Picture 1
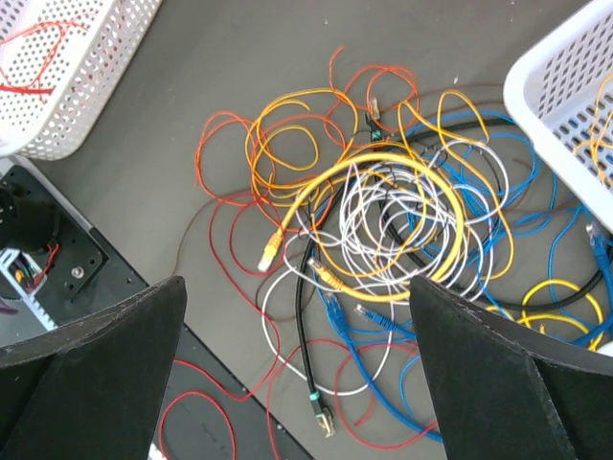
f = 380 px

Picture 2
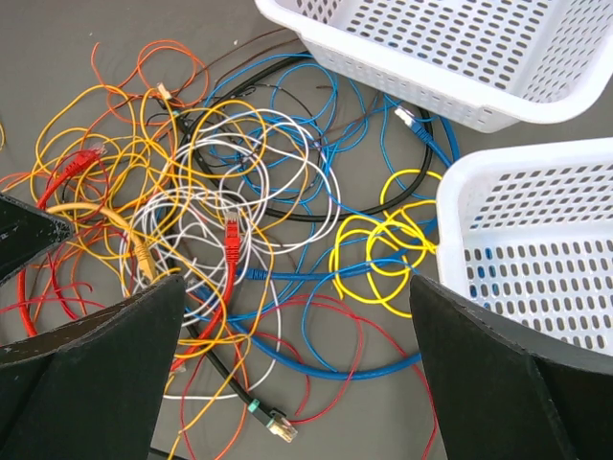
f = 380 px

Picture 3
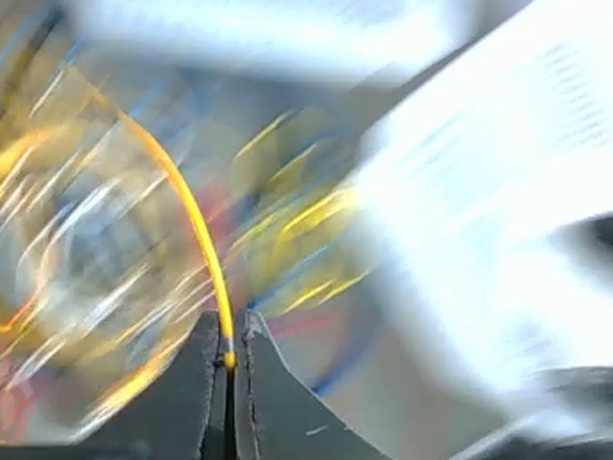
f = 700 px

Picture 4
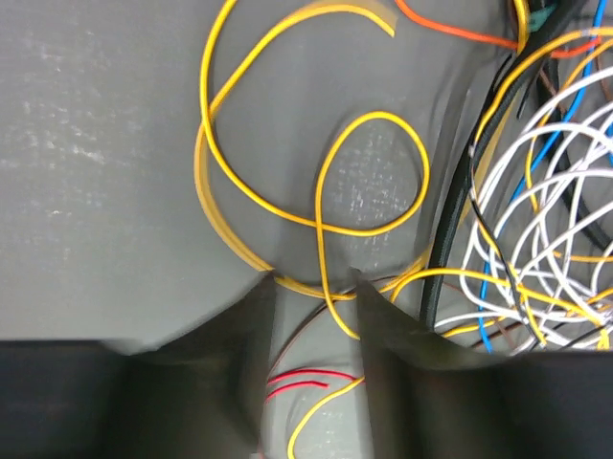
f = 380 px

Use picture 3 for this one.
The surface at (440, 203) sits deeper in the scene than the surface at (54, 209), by 8.8 in.
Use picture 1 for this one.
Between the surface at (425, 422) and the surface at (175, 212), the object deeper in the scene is the surface at (175, 212).
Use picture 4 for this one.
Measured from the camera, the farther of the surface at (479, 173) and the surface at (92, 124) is the surface at (479, 173).
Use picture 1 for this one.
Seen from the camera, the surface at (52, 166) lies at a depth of 19.6 in.
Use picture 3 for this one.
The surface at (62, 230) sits 16.8 in from the camera.
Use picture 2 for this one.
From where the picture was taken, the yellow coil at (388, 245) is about 13.4 in away.
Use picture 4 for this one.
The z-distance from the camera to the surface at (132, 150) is 4.9 in.
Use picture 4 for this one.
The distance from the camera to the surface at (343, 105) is 5.1 in.
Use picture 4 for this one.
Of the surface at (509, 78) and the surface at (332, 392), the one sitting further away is the surface at (332, 392).
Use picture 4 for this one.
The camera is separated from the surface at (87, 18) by 4.3 in.
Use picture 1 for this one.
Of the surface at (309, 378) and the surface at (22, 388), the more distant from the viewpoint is the surface at (309, 378).
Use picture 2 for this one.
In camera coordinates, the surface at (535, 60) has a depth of 13.6 in.
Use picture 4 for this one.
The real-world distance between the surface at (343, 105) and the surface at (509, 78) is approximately 2.1 in.
